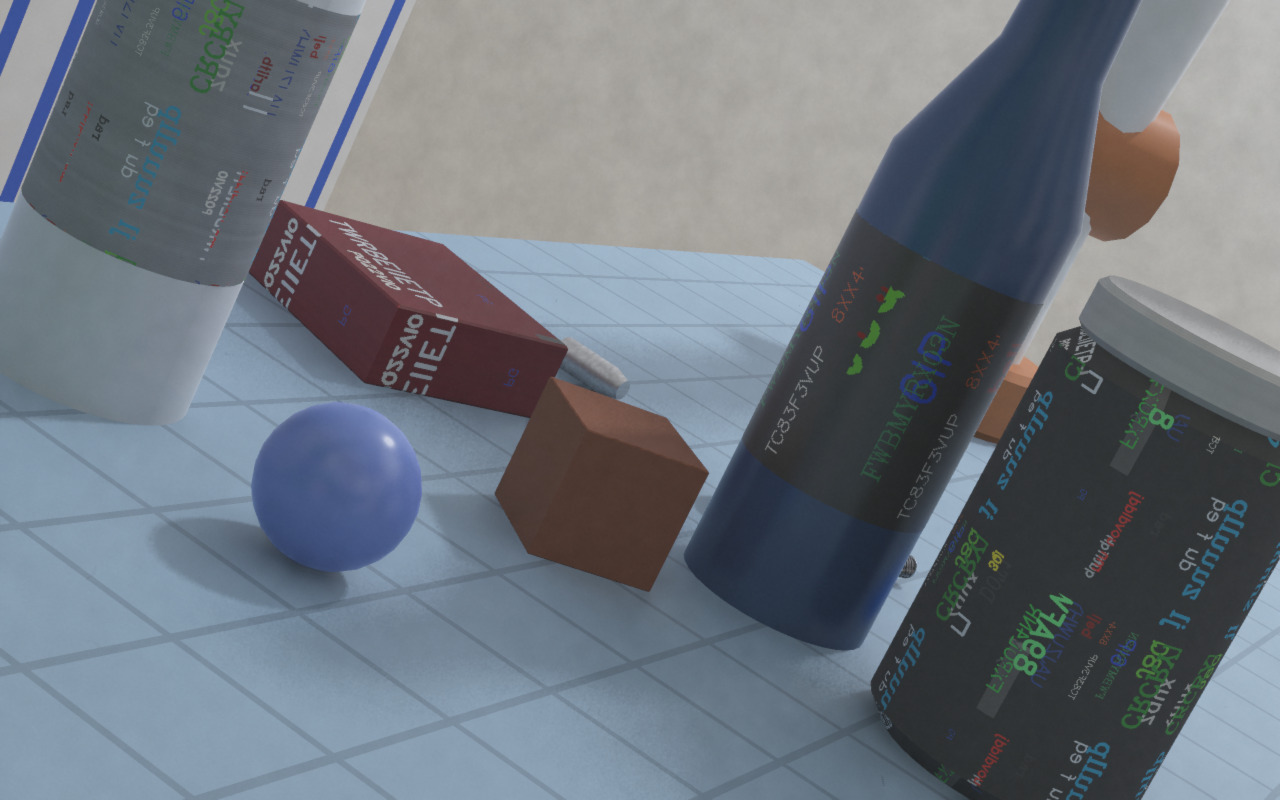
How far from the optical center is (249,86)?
53.7 centimetres

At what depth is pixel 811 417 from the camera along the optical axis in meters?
0.633

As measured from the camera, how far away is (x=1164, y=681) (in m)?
0.574

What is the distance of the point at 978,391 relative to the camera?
0.633m

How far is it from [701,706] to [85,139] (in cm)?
20.5

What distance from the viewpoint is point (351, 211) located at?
11.294 ft

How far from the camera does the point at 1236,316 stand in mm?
2823

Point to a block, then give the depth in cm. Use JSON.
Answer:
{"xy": [600, 485], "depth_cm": 60.6}

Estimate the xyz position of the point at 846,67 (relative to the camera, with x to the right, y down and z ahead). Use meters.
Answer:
(0.282, -0.455, 3.062)

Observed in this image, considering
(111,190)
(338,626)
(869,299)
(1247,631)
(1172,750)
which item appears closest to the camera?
(338,626)

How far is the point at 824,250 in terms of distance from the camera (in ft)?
10.108

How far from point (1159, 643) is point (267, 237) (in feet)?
1.062

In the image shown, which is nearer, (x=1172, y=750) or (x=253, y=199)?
(x=253, y=199)

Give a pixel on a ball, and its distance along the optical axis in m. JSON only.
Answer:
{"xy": [336, 487], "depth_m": 0.507}

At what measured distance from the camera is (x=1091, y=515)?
56.3 centimetres

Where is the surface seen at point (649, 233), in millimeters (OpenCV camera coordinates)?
(14, -238, 3205)

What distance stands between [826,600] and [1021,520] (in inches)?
3.31

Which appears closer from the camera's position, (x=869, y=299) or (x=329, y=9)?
(x=329, y=9)

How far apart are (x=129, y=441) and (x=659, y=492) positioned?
145 millimetres
